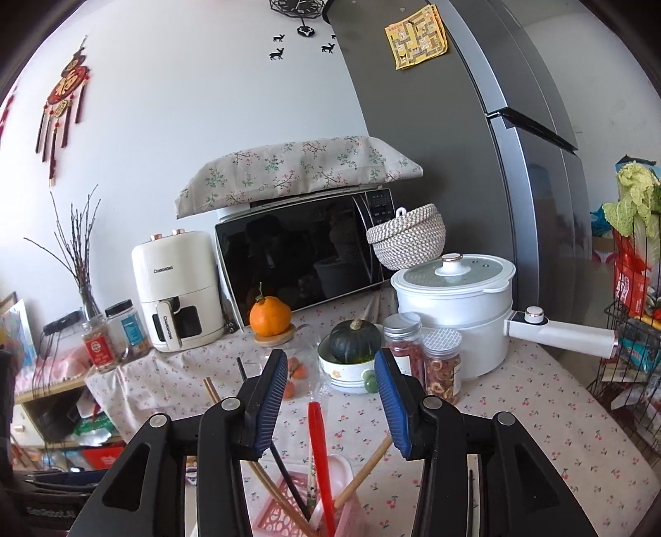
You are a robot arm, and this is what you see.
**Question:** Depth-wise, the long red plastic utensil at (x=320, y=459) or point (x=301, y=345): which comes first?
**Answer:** the long red plastic utensil at (x=320, y=459)

